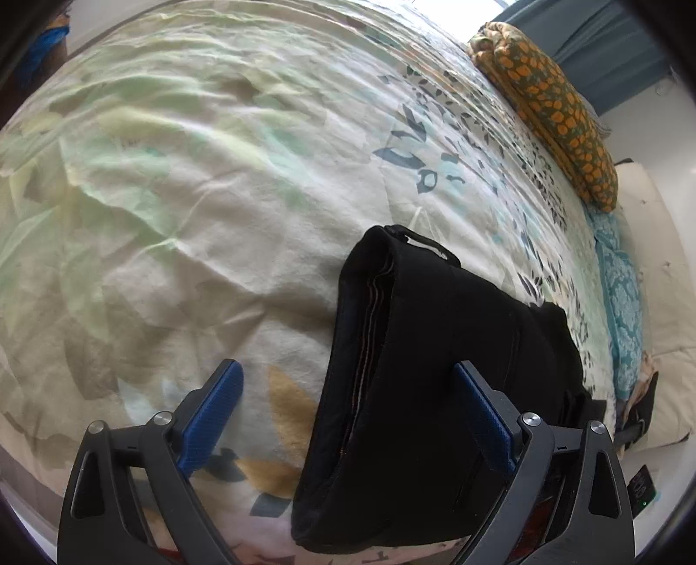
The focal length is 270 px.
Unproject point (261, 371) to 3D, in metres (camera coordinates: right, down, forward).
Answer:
(-0.039, 0.039, 0.118)

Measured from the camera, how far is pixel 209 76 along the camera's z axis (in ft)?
0.51

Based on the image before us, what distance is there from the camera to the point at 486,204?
0.881ft

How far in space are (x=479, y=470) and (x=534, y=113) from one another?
113.5cm

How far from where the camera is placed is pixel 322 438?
0.11 metres

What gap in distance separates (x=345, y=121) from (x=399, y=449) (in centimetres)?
24.5

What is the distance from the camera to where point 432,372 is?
0.10 m

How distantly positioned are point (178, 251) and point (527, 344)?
21.3 cm

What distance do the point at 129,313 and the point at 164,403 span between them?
4.5 cm

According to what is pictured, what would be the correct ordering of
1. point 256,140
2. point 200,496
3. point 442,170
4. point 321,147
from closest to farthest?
point 200,496, point 256,140, point 321,147, point 442,170

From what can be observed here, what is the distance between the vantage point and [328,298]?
14.3 centimetres

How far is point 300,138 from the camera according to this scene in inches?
7.02

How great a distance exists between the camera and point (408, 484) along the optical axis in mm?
94

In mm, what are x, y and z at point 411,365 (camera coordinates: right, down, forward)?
(26, 30, 100)

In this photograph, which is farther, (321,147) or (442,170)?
(442,170)

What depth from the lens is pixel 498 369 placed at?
0.13 metres

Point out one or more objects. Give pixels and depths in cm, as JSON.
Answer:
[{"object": "pants", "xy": [417, 347], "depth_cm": 10.2}]

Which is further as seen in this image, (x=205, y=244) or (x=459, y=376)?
(x=205, y=244)
